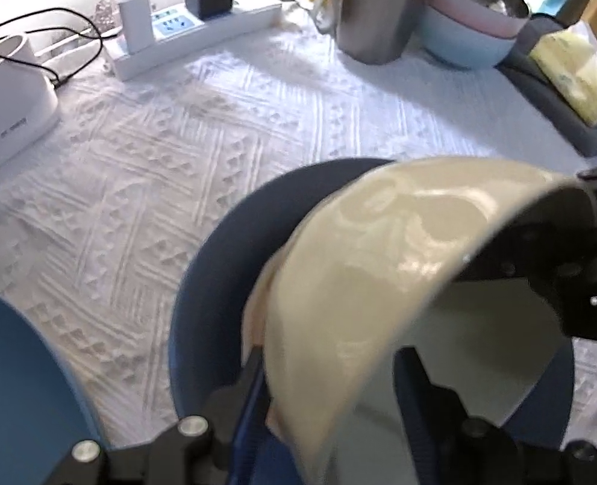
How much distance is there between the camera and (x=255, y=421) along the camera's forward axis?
8.8cm

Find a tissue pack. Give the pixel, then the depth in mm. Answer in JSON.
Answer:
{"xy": [575, 76], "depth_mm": 304}

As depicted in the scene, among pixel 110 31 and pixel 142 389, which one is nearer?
pixel 142 389

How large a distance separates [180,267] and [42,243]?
0.108 meters

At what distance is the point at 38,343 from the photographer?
0.141 metres

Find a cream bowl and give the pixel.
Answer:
[382, 287]

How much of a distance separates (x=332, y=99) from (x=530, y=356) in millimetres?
254

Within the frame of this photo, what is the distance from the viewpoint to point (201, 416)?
84 mm

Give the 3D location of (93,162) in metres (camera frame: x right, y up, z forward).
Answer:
(-0.157, 0.063, 0.247)

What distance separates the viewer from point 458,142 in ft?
0.961

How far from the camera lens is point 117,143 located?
0.845 feet

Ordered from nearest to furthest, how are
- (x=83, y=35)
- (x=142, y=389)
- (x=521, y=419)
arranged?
1. (x=521, y=419)
2. (x=142, y=389)
3. (x=83, y=35)

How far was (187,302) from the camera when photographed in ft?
0.402

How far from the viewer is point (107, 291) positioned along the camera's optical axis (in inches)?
7.98

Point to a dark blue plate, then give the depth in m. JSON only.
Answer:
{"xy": [226, 275], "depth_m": 0.133}

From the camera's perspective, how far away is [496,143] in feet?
0.984

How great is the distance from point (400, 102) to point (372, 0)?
0.329 ft

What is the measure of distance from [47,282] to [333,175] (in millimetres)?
191

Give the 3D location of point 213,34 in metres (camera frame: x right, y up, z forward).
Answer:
(-0.088, 0.207, 0.319)

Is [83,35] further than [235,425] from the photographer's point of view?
Yes
